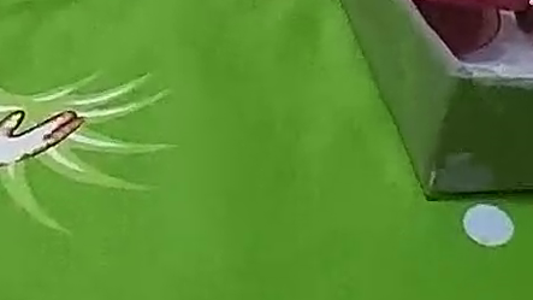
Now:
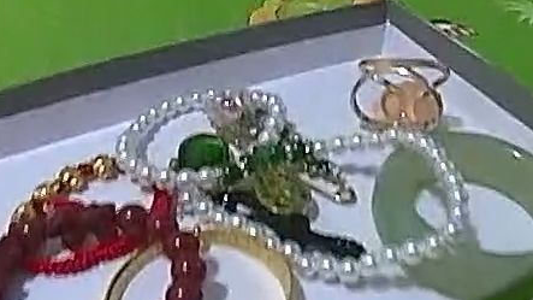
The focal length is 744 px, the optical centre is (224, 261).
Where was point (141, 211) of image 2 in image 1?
out of view
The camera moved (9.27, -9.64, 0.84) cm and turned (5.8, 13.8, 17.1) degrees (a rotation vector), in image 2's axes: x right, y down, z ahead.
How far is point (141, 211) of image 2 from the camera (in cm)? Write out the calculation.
Match in image 1: out of view, so can't triangulate
Estimated depth ≈ 24.9 cm
